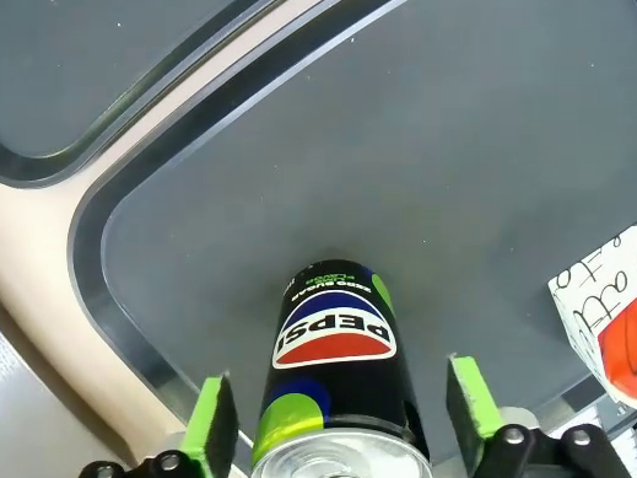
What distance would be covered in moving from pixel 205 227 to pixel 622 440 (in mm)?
600

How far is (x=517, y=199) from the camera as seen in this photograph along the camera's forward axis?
199 mm

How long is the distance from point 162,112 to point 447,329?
6.99 inches

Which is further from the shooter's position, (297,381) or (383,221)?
(383,221)

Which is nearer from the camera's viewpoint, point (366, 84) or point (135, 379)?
point (366, 84)

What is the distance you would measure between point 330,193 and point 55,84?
146 millimetres

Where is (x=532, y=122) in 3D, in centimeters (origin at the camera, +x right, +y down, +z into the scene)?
(9.9, -5.5, 18.6)

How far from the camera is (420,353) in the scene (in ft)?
0.75

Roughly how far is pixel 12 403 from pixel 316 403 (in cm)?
26.8

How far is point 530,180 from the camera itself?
19.5cm

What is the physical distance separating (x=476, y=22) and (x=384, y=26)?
0.04 metres

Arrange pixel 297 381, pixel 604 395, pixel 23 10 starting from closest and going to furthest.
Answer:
pixel 297 381
pixel 23 10
pixel 604 395

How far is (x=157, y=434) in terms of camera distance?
252mm

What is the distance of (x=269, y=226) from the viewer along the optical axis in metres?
0.21

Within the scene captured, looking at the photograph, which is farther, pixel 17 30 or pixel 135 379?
pixel 135 379

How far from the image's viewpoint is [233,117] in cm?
18.9

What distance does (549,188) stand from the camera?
0.645 feet

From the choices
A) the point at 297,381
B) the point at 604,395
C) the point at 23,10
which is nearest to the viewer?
the point at 297,381

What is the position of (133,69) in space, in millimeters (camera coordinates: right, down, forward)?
(-84, -79, 181)

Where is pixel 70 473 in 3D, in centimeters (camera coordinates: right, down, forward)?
(-19.2, 17.9, 27.1)

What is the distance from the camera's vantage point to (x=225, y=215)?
0.20 metres

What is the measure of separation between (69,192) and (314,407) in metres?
0.17

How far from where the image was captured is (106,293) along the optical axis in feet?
0.71
